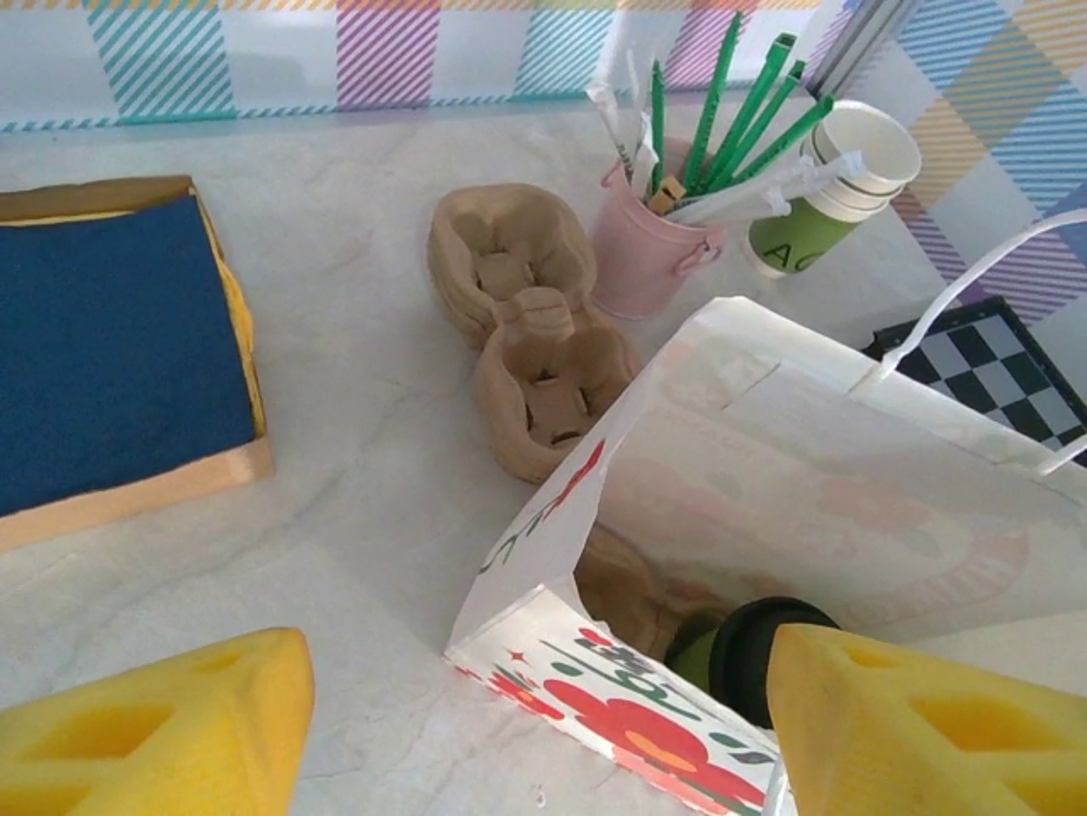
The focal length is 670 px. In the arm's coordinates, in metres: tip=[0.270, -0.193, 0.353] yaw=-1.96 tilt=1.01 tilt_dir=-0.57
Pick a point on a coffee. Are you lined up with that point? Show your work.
Coffee: at (754, 655)
Going straight down, the gripper lands at: (375, 765)
Gap right in the picture ~ 0.167 m
Gap up in the picture ~ 0.044 m
Picture right, in the arm's axes = (cos(yaw), sin(yaw)) = (cos(-1.96), sin(-1.96)) = (-0.379, -0.925)
Picture up, in the arm's axes = (-sin(yaw), cos(yaw)) = (0.925, -0.379)
Move = gap right * picture right + gap up * picture up = 0.167 * (-0.379, -0.925) + 0.044 * (0.925, -0.379) = (-0.023, -0.171) m
Target = tip + move = (0.270, -0.193) + (-0.023, -0.171) = (0.247, -0.364) m
Length of the move = sqrt((-0.023)**2 + (-0.171)**2) = 0.173 m
Lined up (within 0.02 m)? 0.173 >= 0.02, so no
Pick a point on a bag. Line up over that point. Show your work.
Bag: at (817, 495)
Going straight down, the gripper lands at: (375, 765)
Gap right in the picture ~ 0.176 m
Gap up in the picture ~ 0.104 m
Picture right, in the arm's axes = (cos(yaw), sin(yaw)) = (cos(-1.96), sin(-1.96)) = (-0.379, -0.925)
Picture up, in the arm's axes = (-sin(yaw), cos(yaw)) = (0.925, -0.379)
Move = gap right * picture right + gap up * picture up = 0.176 * (-0.379, -0.925) + 0.104 * (0.925, -0.379) = (0.029, -0.202) m
Target = tip + move = (0.270, -0.193) + (0.029, -0.202) = (0.299, -0.395) m
Length of the move = sqrt(0.029**2 + (-0.202)**2) = 0.204 m
Lined up before the move (within 0.02 m)? 0.204 >= 0.02, so no
